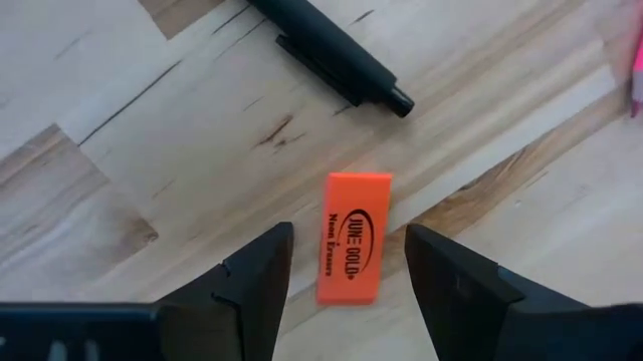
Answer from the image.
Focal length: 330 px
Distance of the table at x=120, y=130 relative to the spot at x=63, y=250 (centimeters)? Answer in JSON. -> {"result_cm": 4.3}
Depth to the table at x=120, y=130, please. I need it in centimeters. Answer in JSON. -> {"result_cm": 9.1}
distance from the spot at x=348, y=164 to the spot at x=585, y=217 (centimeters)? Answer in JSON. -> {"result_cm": 9.0}
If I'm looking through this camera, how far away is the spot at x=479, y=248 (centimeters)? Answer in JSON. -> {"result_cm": 11.6}
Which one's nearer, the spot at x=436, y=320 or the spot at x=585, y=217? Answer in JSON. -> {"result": "spot at x=436, y=320"}
